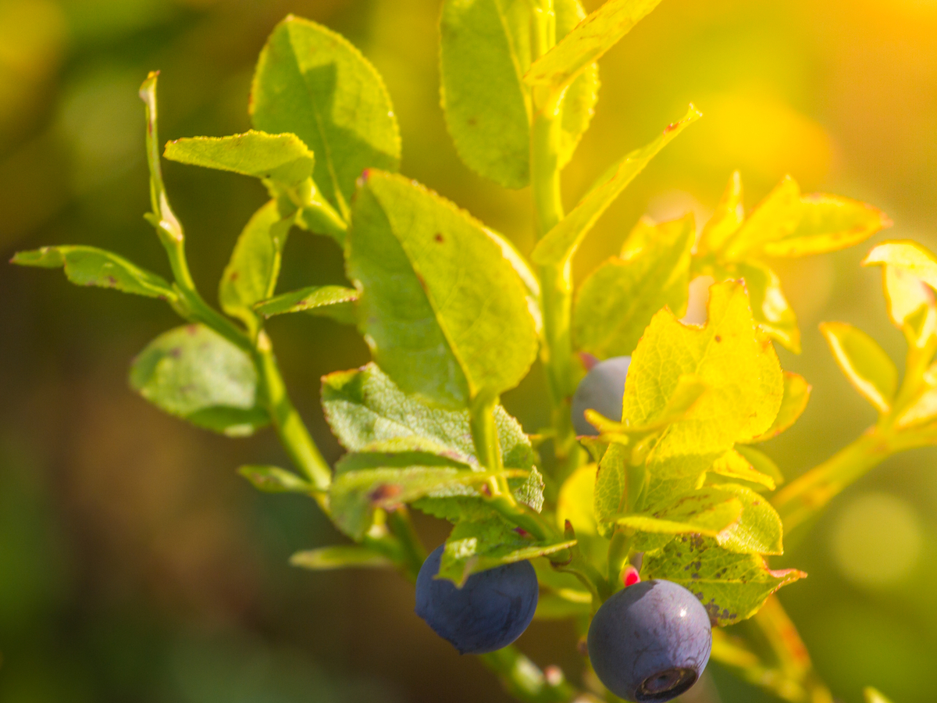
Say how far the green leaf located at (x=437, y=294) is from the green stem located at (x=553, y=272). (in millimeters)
~14 mm

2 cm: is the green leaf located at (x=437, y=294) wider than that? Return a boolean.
false

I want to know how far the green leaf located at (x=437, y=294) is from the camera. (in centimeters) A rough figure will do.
~7 cm

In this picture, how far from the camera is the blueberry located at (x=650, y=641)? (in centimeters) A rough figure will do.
~7 cm

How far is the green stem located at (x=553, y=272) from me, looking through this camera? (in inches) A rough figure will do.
~3 in

